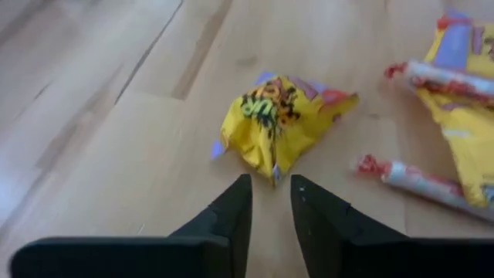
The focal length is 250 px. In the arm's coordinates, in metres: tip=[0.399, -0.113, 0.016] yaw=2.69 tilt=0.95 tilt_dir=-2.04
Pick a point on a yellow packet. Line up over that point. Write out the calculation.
Yellow packet: at (280, 116)
Going straight down, the gripper lands at: (268, 200)
Error right in the picture: about 0.006 m
Error up in the picture: about 0.034 m
Picture right, in the arm's axes = (cos(yaw), sin(yaw)) = (cos(2.69), sin(2.69)) = (-0.900, 0.436)
Picture up, in the arm's axes = (-sin(yaw), cos(yaw)) = (-0.436, -0.900)
Move = error right * picture right + error up * picture up = 0.006 * (-0.900, 0.436) + 0.034 * (-0.436, -0.900) = (-0.020, -0.028) m
New position = tip + move = (0.399, -0.113) + (-0.020, -0.028) = (0.379, -0.141) m
Distance to move = sqrt((-0.020)^2 + (-0.028)^2) = 0.034 m
Already lined up (within 0.02 m)? 0.034 >= 0.02, so no
